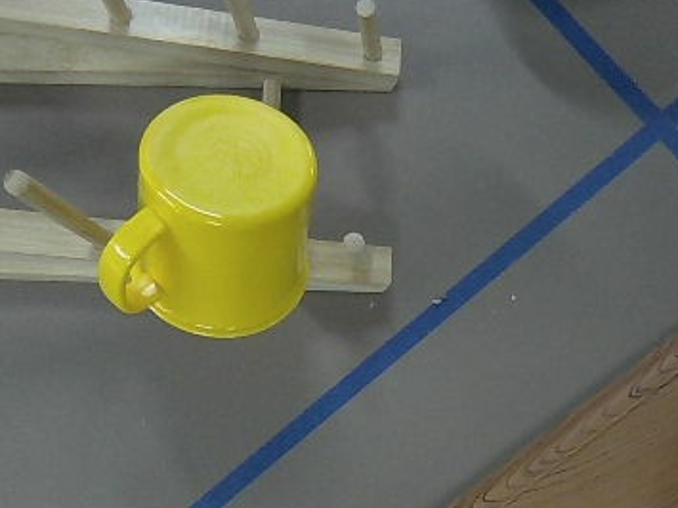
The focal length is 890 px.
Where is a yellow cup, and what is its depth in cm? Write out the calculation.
Location: (211, 253)
Edge pixels: (185, 330), (255, 101)
Size in pixels = √((255 - 185)² + (330 - 101)²) = 239 px
Physical size ≈ 9.5 cm
Distance = focal length · physical size / size in pixels = 890 · 9.5 / 239 = 35.4 cm
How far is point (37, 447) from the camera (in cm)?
42.5
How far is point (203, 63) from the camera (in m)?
0.42
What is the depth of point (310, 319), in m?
0.42
